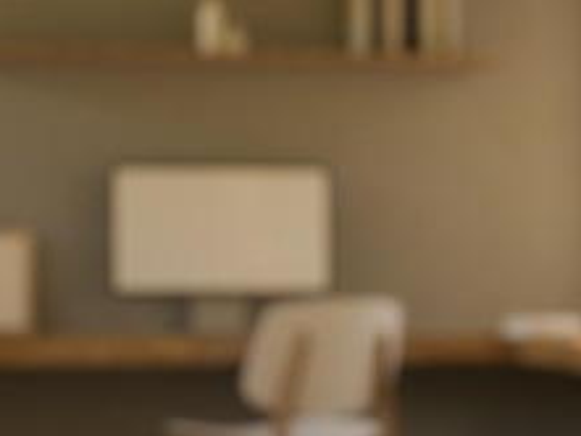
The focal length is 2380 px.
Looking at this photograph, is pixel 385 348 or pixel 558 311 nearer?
pixel 385 348

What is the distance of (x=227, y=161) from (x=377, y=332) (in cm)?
119

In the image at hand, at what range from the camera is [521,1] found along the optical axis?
6.94 meters

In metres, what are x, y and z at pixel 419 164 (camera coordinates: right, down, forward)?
(0.37, -0.16, 6.91)

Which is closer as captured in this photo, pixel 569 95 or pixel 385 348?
pixel 385 348

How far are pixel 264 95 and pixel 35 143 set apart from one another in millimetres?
660

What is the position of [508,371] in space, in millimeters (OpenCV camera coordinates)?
(637, 450, 6944)

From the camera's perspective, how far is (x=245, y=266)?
6867 millimetres

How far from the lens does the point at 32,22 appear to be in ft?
22.3

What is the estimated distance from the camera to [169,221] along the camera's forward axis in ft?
22.4

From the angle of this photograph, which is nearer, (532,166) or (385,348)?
(385,348)

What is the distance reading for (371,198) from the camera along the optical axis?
6.92 metres

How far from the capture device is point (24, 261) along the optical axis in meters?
6.61

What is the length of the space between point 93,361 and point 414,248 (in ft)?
3.74

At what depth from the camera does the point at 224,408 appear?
271 inches

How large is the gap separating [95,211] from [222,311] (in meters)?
0.46

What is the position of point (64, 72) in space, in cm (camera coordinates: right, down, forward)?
(-64, -41, 681)

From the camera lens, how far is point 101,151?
6.83 m

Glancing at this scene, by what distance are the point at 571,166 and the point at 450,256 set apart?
444mm

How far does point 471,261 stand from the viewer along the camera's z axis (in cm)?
695

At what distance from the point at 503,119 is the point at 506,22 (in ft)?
0.93
